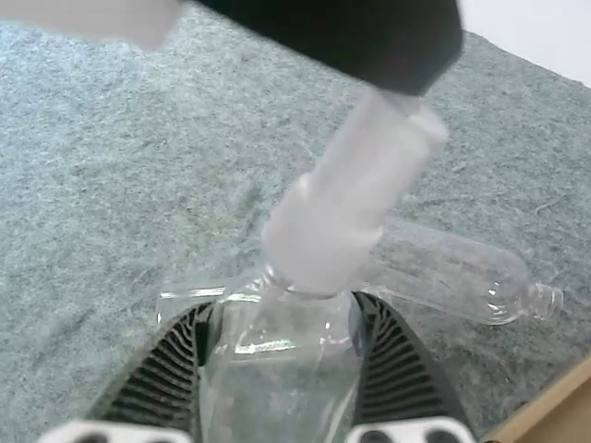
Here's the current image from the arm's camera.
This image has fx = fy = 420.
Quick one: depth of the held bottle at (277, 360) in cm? 11.8
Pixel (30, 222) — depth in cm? 25.9
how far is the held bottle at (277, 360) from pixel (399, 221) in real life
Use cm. 16.2
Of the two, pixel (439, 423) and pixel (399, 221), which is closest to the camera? pixel (439, 423)
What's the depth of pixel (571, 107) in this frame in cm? 32.1
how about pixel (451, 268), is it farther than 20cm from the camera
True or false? true
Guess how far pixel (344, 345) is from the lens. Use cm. 11.8
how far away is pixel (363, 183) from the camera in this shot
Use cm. 9.4
